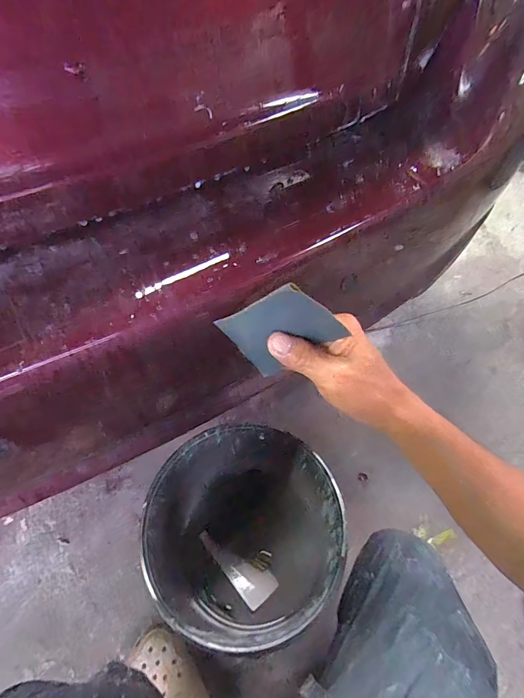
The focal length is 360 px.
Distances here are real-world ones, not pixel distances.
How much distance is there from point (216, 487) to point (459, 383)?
76.3 centimetres

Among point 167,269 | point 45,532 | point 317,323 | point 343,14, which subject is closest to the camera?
point 317,323

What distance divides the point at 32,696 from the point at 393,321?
3.476 feet

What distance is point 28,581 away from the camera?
0.751 m

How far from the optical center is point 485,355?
103.5 centimetres

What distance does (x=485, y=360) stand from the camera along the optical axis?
3.351 ft

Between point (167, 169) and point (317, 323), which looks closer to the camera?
point (317, 323)

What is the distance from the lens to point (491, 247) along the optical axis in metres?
1.238

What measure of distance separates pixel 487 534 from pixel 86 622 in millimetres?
766

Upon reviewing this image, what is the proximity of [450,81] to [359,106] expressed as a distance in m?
0.122

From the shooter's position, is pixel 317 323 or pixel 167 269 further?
pixel 167 269

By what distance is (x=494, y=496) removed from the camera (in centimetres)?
29.3

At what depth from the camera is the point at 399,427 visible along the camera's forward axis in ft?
0.963

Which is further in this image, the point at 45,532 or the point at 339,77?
the point at 45,532

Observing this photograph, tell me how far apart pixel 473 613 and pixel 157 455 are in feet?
2.379

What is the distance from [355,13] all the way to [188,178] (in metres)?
0.271

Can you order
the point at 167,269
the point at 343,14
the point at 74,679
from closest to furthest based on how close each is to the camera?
the point at 167,269, the point at 343,14, the point at 74,679

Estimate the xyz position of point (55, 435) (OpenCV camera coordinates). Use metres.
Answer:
(-0.198, 0.083, 0.346)

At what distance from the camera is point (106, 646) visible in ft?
2.249

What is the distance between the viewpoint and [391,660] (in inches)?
18.05

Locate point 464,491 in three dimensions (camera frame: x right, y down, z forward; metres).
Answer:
(0.172, 0.122, 0.309)

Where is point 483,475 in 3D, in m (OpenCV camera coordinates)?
(0.179, 0.103, 0.294)

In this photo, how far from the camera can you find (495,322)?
3.699 ft
